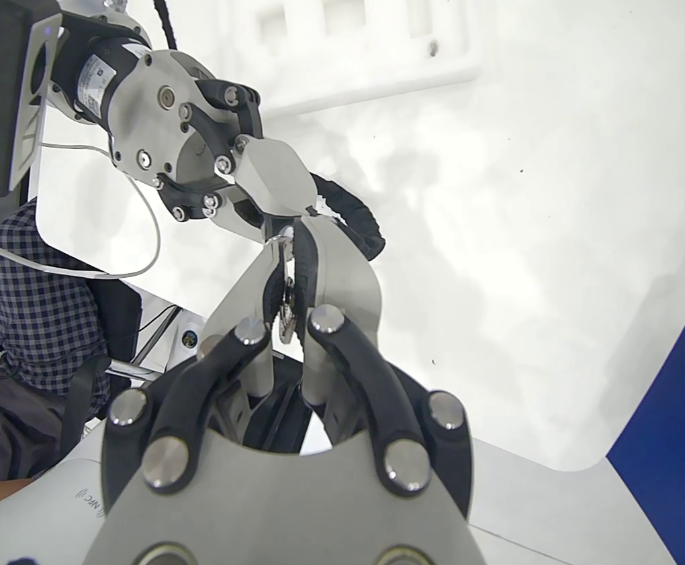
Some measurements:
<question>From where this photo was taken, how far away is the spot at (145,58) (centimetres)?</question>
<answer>14.6</answer>
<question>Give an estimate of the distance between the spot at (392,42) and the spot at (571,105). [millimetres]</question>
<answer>212</answer>
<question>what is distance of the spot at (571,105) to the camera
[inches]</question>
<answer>13.9</answer>
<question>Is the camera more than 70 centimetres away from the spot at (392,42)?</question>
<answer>no</answer>
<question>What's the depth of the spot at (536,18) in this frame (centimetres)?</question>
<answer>33.4</answer>
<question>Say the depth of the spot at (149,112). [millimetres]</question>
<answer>158</answer>
